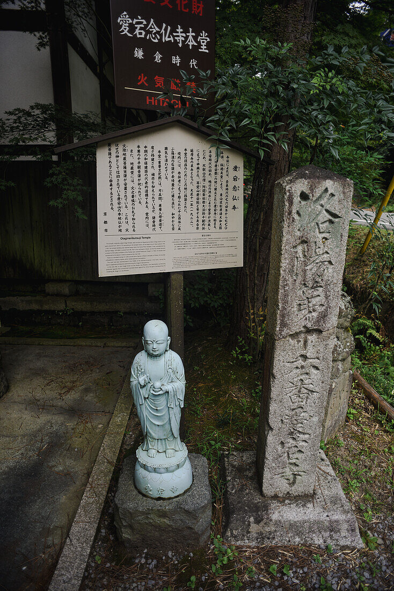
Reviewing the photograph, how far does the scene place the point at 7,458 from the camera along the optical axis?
353cm

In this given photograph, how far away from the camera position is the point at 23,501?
3.09m

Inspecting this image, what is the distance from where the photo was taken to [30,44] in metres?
5.76

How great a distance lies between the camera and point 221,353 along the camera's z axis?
17.0 feet

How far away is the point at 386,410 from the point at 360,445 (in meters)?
0.73

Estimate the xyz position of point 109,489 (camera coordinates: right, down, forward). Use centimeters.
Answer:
(-85, 189, 320)

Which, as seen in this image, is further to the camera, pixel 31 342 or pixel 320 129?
pixel 31 342

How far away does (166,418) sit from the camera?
9.07 ft

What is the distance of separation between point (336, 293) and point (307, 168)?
0.97 meters

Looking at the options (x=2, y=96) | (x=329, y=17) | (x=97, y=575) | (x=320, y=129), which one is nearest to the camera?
(x=97, y=575)

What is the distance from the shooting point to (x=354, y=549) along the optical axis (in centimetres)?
279

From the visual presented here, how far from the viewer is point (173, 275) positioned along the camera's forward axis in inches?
135

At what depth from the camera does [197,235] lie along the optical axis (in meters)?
3.39

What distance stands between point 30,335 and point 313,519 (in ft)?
18.3

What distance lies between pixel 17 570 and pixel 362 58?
5.31 metres

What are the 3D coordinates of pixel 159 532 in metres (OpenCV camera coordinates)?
(-0.31, 1.98, 2.74)

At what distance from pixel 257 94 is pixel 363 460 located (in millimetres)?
4055

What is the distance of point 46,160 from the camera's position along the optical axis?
5867 millimetres

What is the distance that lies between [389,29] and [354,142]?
166 cm

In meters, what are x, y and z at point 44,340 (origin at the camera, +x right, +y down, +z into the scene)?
(-2.81, 0.83, 6.01)

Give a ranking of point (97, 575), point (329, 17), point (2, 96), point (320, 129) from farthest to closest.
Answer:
point (2, 96) → point (329, 17) → point (320, 129) → point (97, 575)

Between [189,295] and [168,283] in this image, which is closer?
[168,283]
